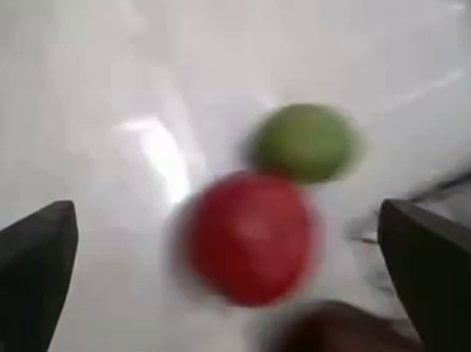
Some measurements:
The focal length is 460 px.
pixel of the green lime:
(304, 141)
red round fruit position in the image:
(250, 238)
